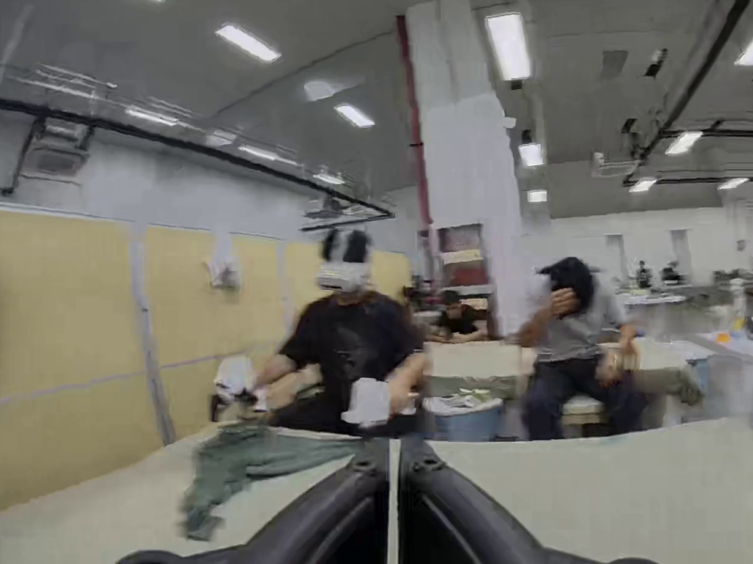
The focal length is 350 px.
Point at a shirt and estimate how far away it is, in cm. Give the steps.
Location: (363, 339)
Opposite edges: (320, 366), (392, 300)
Span in the image = sqrt((392 - 320)^2 + (366 - 300)^2) = 98 px
Physical span ≈ 40.9 cm
Distance from the camera = focal length * physical span / span in the image = 350 * 40.9 / 98 = 146.1 cm
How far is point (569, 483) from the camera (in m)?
0.693
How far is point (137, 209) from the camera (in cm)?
692.3
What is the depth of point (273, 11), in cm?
394.6
